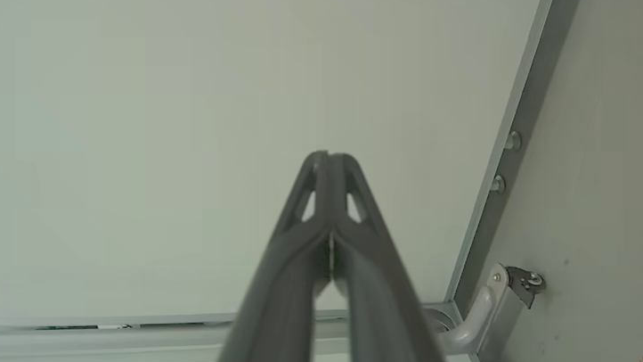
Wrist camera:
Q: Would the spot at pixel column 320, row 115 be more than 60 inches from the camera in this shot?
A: Nope
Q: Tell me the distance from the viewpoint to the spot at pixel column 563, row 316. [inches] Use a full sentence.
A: The spot at pixel column 563, row 316 appears at a camera distance of 28.7 inches.
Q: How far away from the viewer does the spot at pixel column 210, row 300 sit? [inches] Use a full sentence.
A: From the viewpoint of this photo, the spot at pixel column 210, row 300 is 35.2 inches away.
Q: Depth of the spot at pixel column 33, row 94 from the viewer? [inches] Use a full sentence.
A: Measured from the camera, the spot at pixel column 33, row 94 is 23.8 inches away.
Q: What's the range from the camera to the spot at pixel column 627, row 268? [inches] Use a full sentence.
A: Measured from the camera, the spot at pixel column 627, row 268 is 23.5 inches away.
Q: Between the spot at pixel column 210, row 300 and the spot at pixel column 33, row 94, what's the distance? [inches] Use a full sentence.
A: The 3D distance between the spot at pixel column 210, row 300 and the spot at pixel column 33, row 94 comes to 19.6 inches.
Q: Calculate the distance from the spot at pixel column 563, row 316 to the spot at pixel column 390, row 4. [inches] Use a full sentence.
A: The spot at pixel column 563, row 316 and the spot at pixel column 390, row 4 sit about 22.2 inches from each other.
